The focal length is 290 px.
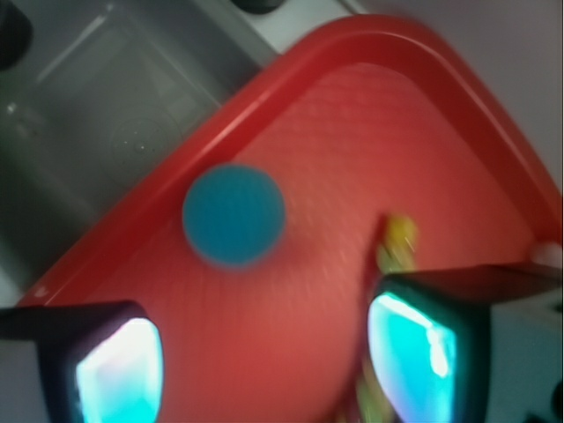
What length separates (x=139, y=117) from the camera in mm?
138

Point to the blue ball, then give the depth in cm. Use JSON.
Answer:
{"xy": [233, 215], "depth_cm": 10.7}

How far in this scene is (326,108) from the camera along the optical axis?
0.460ft

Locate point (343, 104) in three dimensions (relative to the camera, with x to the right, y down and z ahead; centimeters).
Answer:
(3.7, -5.4, 14.1)

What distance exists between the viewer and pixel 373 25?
131 millimetres

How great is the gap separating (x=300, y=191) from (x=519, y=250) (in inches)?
4.87

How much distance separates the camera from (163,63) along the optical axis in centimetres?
13.9

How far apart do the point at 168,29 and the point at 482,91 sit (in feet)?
0.517

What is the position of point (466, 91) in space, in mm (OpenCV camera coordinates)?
(96, -60, 133)

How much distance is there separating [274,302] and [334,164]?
0.071m

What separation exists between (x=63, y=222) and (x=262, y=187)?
0.100m

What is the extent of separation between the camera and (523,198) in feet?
0.464

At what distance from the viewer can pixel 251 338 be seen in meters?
0.134

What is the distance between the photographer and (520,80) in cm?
14.8

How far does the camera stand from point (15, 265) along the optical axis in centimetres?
13.2
